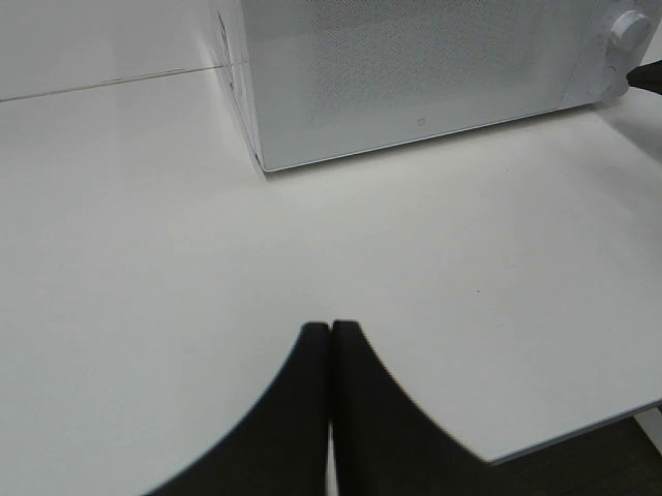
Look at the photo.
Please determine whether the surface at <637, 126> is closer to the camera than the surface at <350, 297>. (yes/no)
no
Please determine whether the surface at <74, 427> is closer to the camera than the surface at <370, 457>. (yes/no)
no
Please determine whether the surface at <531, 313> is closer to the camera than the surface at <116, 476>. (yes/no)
no
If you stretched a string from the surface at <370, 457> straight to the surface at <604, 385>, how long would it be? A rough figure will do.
0.39 meters
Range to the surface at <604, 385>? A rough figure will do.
0.38 meters
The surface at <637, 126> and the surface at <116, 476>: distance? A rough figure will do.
0.62 meters
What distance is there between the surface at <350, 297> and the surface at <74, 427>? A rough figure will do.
0.23 meters
